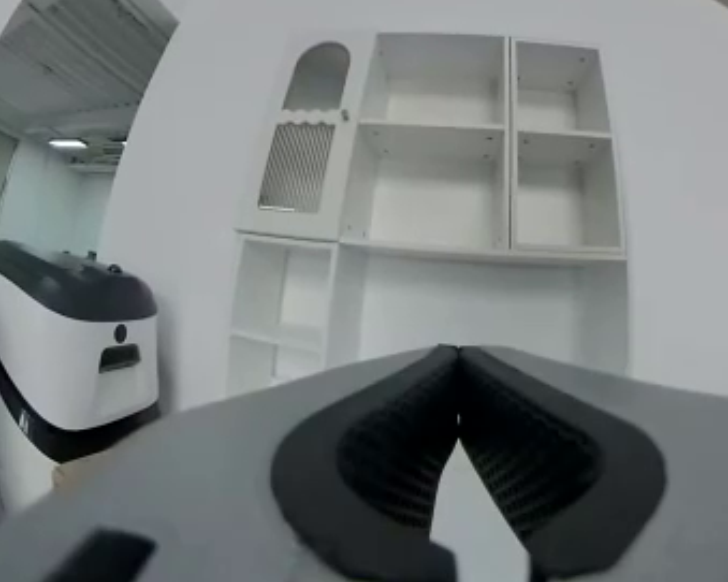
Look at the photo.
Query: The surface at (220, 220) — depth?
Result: 1200 millimeters
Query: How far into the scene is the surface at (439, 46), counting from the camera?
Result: 772 millimeters
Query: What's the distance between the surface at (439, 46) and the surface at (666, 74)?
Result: 970 millimeters
